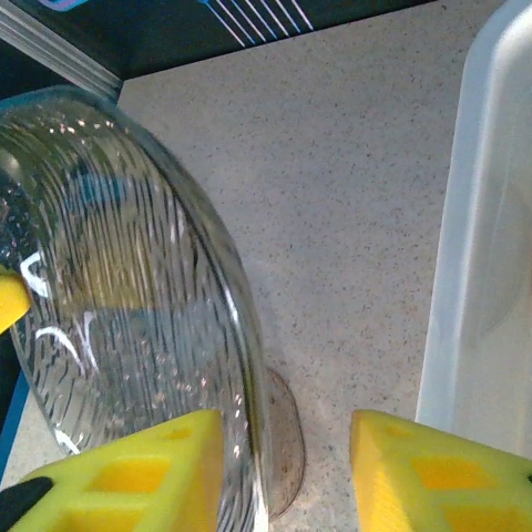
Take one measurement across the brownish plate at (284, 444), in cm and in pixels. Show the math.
Physical size: about 11.1 cm
Edge pixels: (285, 381), (287, 507)
Apparent size = sqrt((287 - 285)^2 + (507 - 381)^2) = 126 px
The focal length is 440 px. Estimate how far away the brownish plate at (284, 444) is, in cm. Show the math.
Depth = focal length * physical size / apparent size = 440 * 11.1 / 126 = 38.8 cm
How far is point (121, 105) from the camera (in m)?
0.73
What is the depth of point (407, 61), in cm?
43.2
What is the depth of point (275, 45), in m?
0.55
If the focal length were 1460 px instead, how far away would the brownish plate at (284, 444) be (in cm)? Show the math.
Depth = focal length * physical size / apparent size = 1460 * 11.1 / 126 = 128.6 cm
